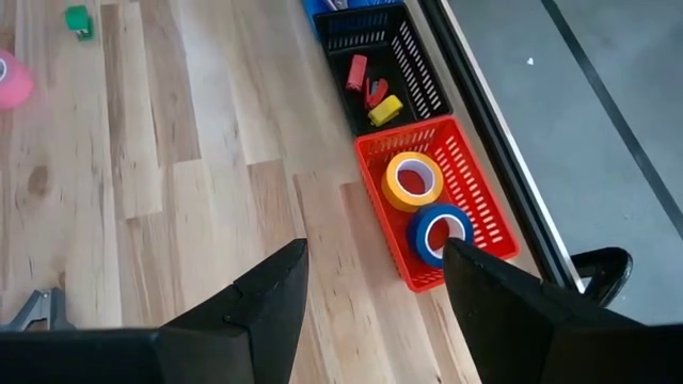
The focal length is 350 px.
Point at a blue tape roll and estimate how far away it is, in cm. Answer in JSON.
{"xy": [432, 212], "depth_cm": 32.9}
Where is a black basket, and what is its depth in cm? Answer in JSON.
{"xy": [370, 31], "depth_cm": 42.1}
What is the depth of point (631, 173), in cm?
148.9
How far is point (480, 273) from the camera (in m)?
0.08
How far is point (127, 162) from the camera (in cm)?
35.7
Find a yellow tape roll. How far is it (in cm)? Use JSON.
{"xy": [413, 161], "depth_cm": 36.9}
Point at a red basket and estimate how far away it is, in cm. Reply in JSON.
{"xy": [432, 137], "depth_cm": 37.7}
